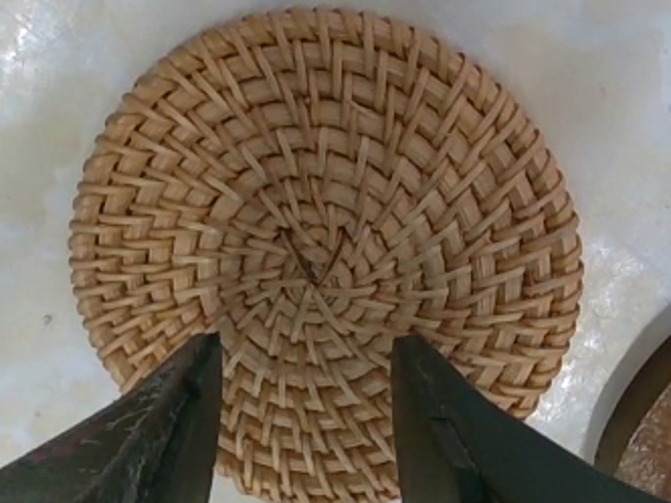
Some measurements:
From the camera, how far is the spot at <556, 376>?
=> 6.2 in.
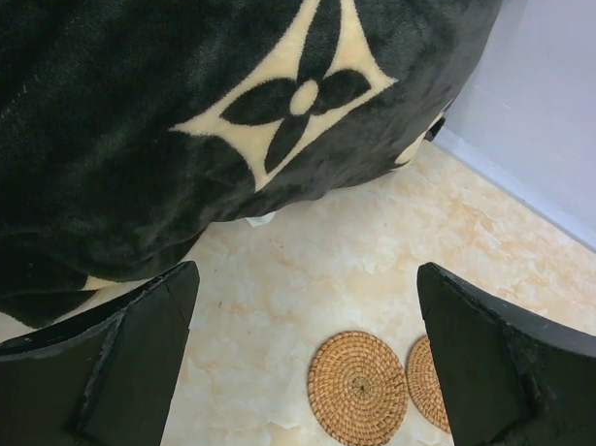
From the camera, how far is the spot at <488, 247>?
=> 20.3 in.
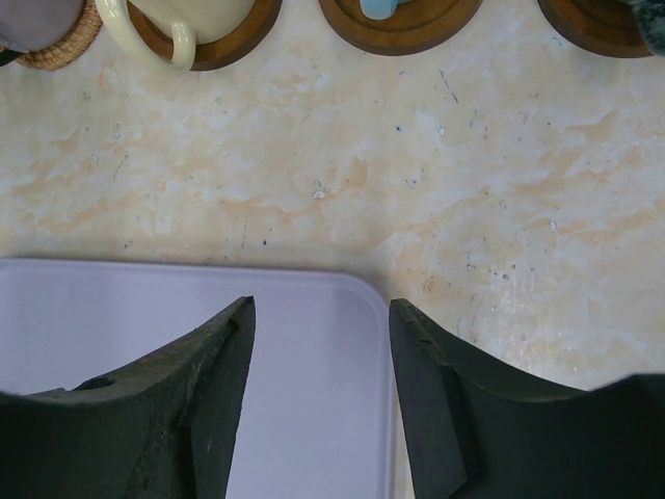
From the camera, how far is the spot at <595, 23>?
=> 8.7 in.
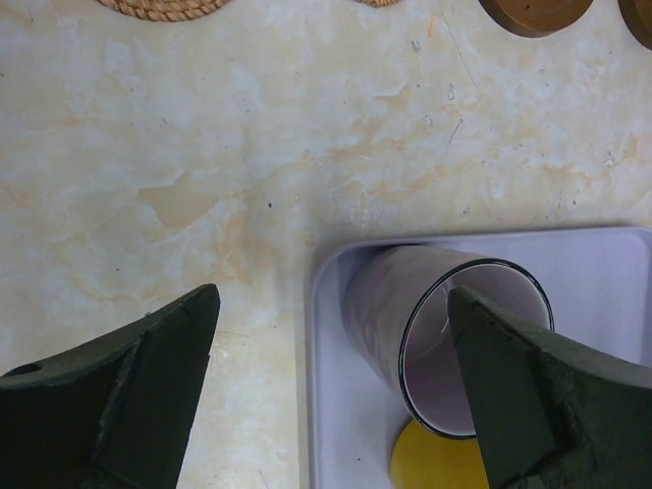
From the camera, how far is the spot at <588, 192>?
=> 12.3 in.
